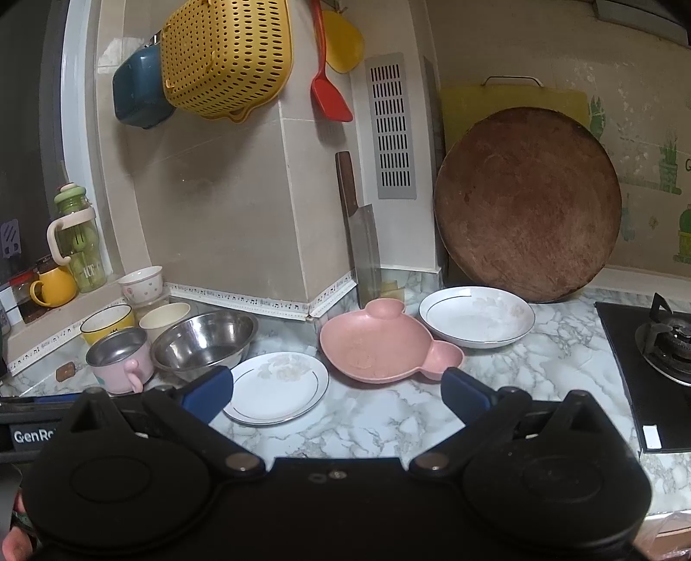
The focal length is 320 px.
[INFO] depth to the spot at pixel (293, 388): 16.8 in
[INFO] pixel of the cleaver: (361, 242)
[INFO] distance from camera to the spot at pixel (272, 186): 17.5 in
